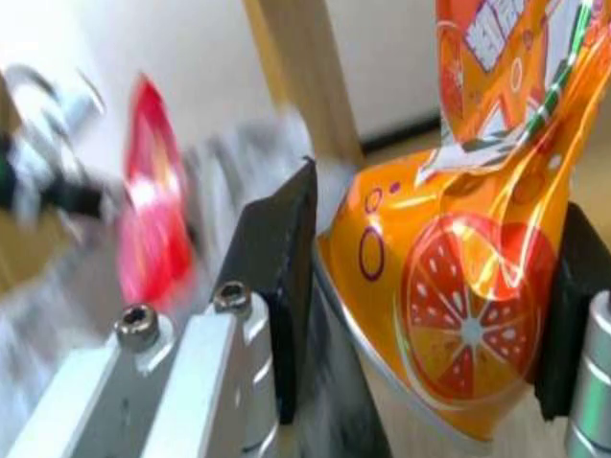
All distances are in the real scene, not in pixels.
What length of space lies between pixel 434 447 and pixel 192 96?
3.029 ft

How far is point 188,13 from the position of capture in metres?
1.144

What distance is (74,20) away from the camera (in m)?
1.220

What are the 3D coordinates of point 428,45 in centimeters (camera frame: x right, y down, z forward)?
(29.1, -32.8, 106.9)

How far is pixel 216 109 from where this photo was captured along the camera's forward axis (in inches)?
47.67

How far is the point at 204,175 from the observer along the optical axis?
0.381 meters

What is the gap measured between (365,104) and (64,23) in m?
0.770

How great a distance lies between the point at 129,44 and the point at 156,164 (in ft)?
3.032

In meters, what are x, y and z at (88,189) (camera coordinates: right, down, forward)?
(-0.181, -0.026, 0.417)

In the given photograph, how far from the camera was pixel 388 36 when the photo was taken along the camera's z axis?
1.078 metres

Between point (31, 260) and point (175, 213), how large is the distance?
2.412 ft

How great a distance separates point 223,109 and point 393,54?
1.441ft

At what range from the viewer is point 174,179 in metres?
0.382

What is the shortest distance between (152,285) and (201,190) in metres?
0.066

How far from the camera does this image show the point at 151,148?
0.407 meters

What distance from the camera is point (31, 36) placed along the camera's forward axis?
4.134 feet

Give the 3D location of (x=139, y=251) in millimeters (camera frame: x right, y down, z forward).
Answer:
(-119, 12, 357)

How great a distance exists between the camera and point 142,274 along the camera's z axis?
0.348 metres
